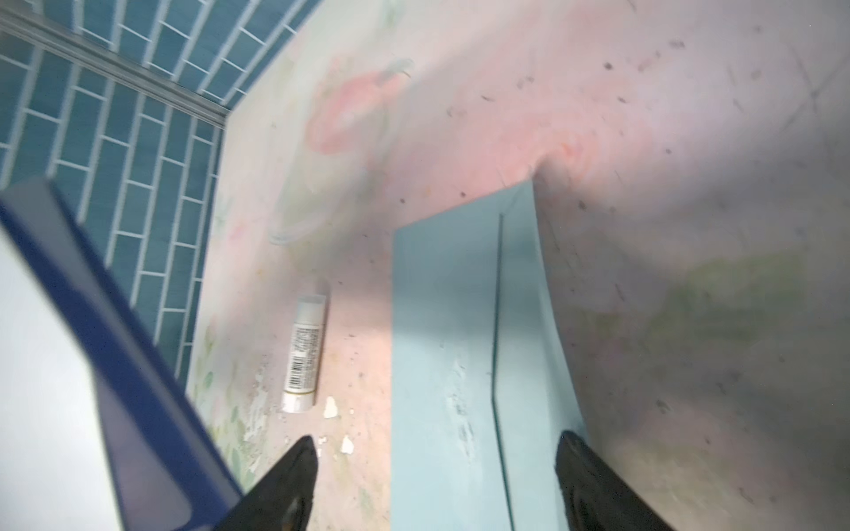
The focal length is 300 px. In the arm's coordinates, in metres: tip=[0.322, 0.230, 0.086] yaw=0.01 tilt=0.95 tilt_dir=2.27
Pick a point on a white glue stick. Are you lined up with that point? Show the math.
White glue stick: pixel (308, 327)
Going straight down, the gripper lands at: (528, 411)
Offset right in the image ≈ -0.190 m
Offset up in the image ≈ 0.045 m
Image right, in the arm's axes = (cos(yaw), sin(yaw)) = (cos(0.01), sin(0.01)) = (1.000, 0.010)
Image up, in the arm's axes = (-sin(yaw), cos(yaw)) = (-0.010, 1.000)
Move = offset right × image right + offset up × image up = -0.190 × (1.000, 0.010) + 0.045 × (-0.010, 1.000) = (-0.190, 0.043) m
Target = tip + move = (0.322, 0.230) + (-0.190, 0.043) = (0.132, 0.273) m
Length of the move = √((-0.190)² + 0.043²) = 0.195 m
Lined up (within 0.02 m)? 0.195 ≥ 0.02, so no
